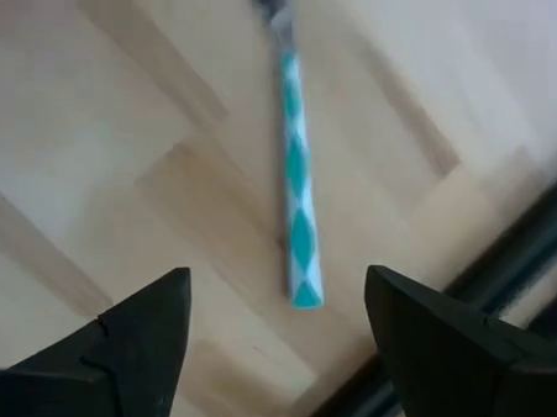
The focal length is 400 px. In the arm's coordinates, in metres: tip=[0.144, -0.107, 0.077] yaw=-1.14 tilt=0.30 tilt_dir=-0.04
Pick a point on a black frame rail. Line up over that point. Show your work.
Black frame rail: pixel (548, 258)
Going straight down, the gripper lands at: (245, 239)
Error right in the image ≈ 0.162 m
Error up in the image ≈ -0.011 m
Image right, in the arm's axes = (cos(yaw), sin(yaw)) = (cos(-1.14), sin(-1.14)) = (0.418, -0.909)
Image up, in the arm's axes = (-sin(yaw), cos(yaw)) = (0.909, 0.418)
Move = error right × image right + error up × image up = 0.162 × (0.418, -0.909) + (-0.011) × (0.909, 0.418) = (0.058, -0.152) m
New position = tip + move = (0.144, -0.107) + (0.058, -0.152) = (0.202, -0.259) m
Length of the move = √(0.058² + (-0.152)²) = 0.163 m
Lined up to begin with (within 0.02 m)? 0.163 ≥ 0.02, so no
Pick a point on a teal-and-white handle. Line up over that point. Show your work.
Teal-and-white handle: pixel (298, 196)
Going straight down, the gripper lands at: (245, 239)
Error right in the image ≈ 0.024 m
Error up in the image ≈ 0.022 m
Image right, in the arm's axes = (cos(yaw), sin(yaw)) = (cos(-1.14), sin(-1.14)) = (0.418, -0.909)
Image up, in the arm's axes = (-sin(yaw), cos(yaw)) = (0.909, 0.418)
Move = error right × image right + error up × image up = 0.024 × (0.418, -0.909) + 0.022 × (0.909, 0.418) = (0.030, -0.013) m
New position = tip + move = (0.144, -0.107) + (0.030, -0.013) = (0.174, -0.120) m
Length of the move = √(0.030² + (-0.013)²) = 0.033 m
Lined up to begin with (within 0.02 m)? 0.033 ≥ 0.02, so no
